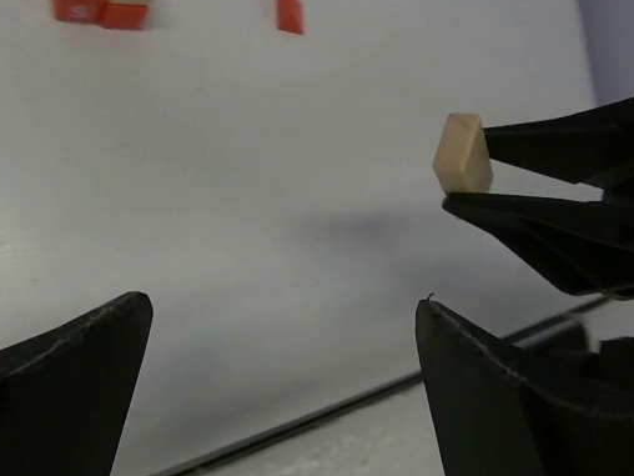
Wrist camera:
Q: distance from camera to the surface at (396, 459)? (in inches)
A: Roughly 17.9 inches from the viewpoint.
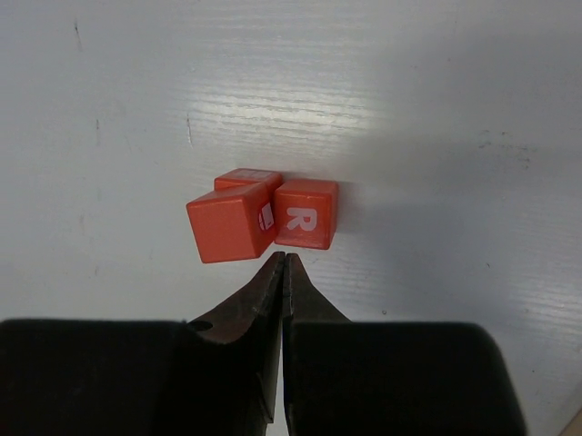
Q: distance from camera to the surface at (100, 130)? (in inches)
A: Roughly 8.8 inches from the viewpoint.
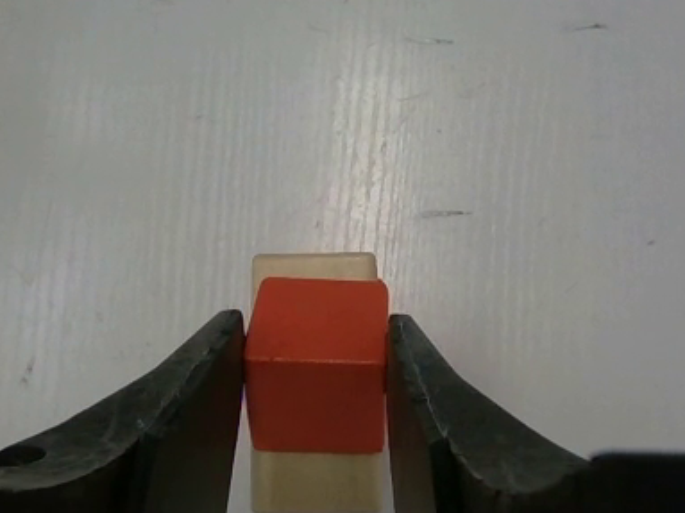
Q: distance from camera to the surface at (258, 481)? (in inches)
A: Roughly 6.2 inches from the viewpoint.
